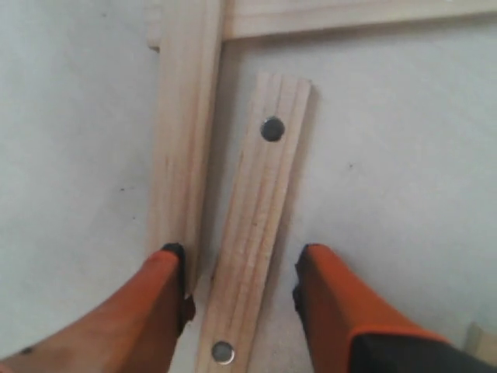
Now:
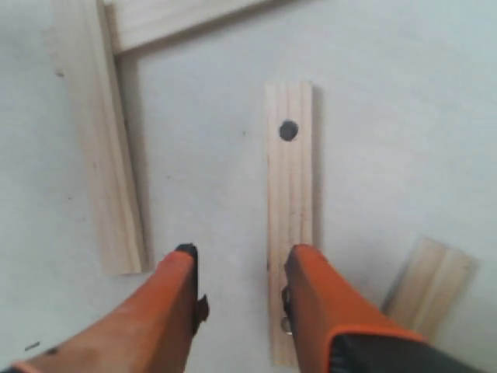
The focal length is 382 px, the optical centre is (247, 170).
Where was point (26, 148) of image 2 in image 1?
[88, 119]
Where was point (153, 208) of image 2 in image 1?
[217, 225]
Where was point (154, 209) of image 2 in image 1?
[219, 226]
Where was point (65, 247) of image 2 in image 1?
[105, 242]
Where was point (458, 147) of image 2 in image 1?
out of view
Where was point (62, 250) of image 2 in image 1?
[100, 245]
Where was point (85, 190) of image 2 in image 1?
[144, 185]
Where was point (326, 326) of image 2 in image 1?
on the gripper
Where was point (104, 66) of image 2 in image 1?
[209, 50]
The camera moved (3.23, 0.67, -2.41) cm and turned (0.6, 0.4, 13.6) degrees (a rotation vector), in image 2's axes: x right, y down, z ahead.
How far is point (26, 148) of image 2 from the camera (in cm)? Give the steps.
Match in image 1: (88, 119)
Lens distortion: small
Corrected for the turn = (88, 119) rotated by (-0.6, -0.4, -13.6) degrees = (78, 162)
Disparity in x = 78 - 26 = 52 px
Pixels from centre = 78 - 247 = -169 px
Depth = (focal length * move right - pixels from centre * move ahead) / disparity = (382 * 3.23 - (-169) * (-2.41)) / 52 = (1233.86 - 407.29) / 52 = 826.57 / 52 = 15.9 cm
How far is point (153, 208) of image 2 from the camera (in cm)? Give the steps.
Match in image 1: (217, 225)
Lens distortion: small
Corrected for the turn = (217, 225) rotated by (-0.6, -0.4, -13.6) degrees = (229, 235)
Disparity in x = 229 - 153 = 76 px
Pixels from centre = 229 - 247 = -18 px
Depth = (focal length * move right - pixels from centre * move ahead) / disparity = (382 * 3.23 - (-18) * (-2.41)) / 76 = (1233.86 - 43.38) / 76 = 1190.48 / 76 = 15.7 cm
